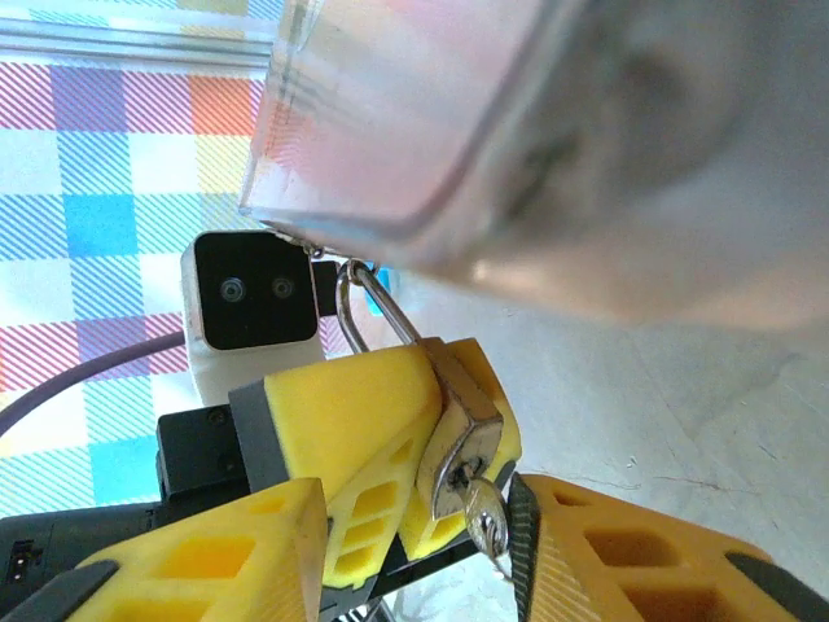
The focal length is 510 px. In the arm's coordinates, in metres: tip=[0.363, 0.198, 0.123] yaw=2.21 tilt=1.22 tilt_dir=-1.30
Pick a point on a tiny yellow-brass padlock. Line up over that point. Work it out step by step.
Tiny yellow-brass padlock: at (460, 421)
Where the gripper would land: (814, 424)
Error right in the image ≈ -0.003 m
Error up in the image ≈ 0.013 m
Image right, in the arm's axes = (cos(yaw), sin(yaw)) = (cos(2.21), sin(2.21)) = (-0.597, 0.803)
Image up, in the arm's axes = (-sin(yaw), cos(yaw)) = (-0.803, -0.597)
Move = error right · image right + error up · image up = -0.003 · (-0.597, 0.803) + 0.013 · (-0.803, -0.597) = (-0.009, -0.010) m
Target = tip + move = (0.363, 0.198) + (-0.009, -0.010) = (0.354, 0.188) m
Length of the move = √((-0.009)² + (-0.010)²) = 0.013 m
Already lined up (within 0.02 m)? 0.013 < 0.02, so yes
